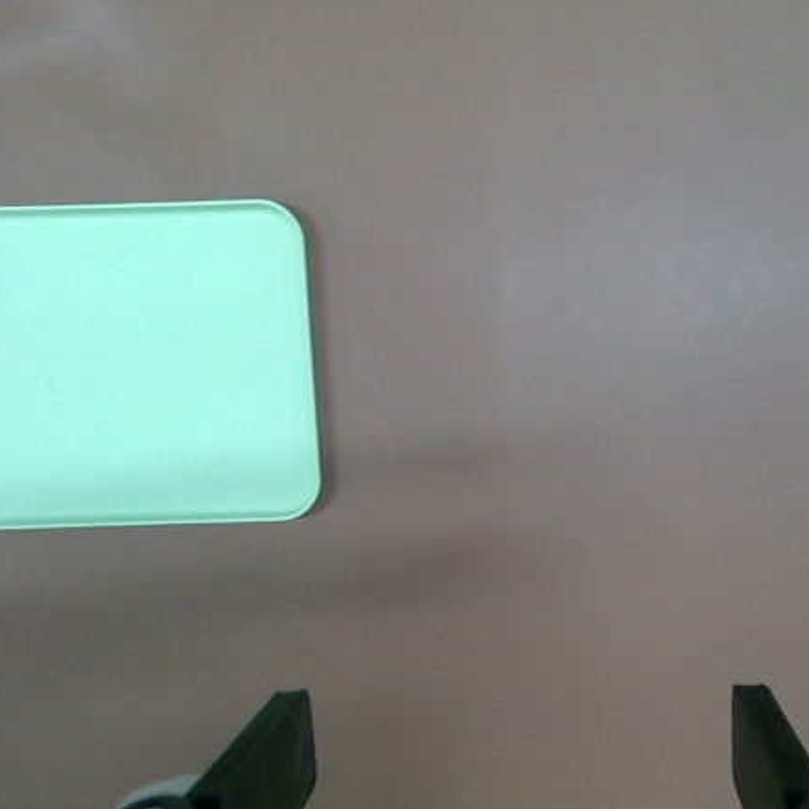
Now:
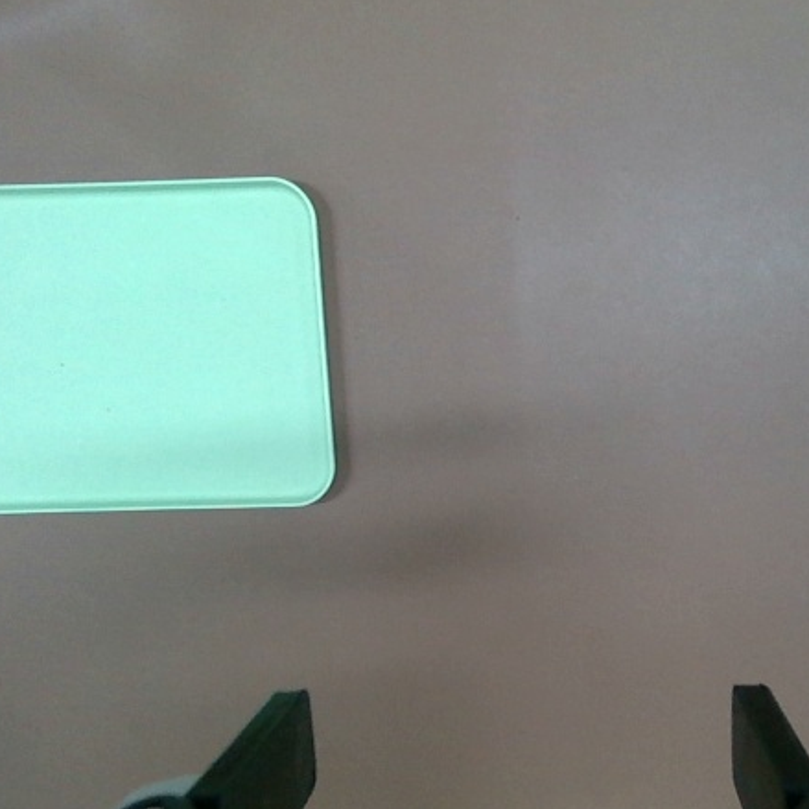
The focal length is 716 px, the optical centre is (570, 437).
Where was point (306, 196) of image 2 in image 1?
[294, 217]
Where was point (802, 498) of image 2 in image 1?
[776, 508]
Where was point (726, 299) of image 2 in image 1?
[701, 317]
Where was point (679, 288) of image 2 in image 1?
[655, 306]
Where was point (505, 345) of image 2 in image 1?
[487, 362]
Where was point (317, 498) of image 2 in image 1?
[303, 512]
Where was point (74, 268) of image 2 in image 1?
[64, 288]
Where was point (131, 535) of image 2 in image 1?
[118, 550]
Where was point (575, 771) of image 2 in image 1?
[559, 780]
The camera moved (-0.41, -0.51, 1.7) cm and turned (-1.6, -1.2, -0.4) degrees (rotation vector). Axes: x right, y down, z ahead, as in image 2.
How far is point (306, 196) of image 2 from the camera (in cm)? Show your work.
In image 1: (294, 217)
Lens distortion: small
Without the rotation = (294, 217) rotated by (1.6, 1.2, 0.4) degrees = (310, 195)
Disparity in x = 310 - 306 = 4 px, too small to triangulate
Estimated depth ≈ 56.6 cm
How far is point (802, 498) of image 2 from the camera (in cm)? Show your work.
In image 1: (776, 508)
Lens distortion: small
Without the rotation = (776, 508) rotated by (1.6, 1.2, 0.4) degrees = (791, 490)
Disparity in x = 791 - 802 = -11 px
Pixels from centre = 791 - 570 = 221 px
Depth = (focal length × move right - pixels from centre × move ahead) / disparity = (716 × (-0.41) - 221 × 1.7) / (-11) = (-293.56 - 375.7) / (-11) = -669.26 / (-11) = 60.8 cm
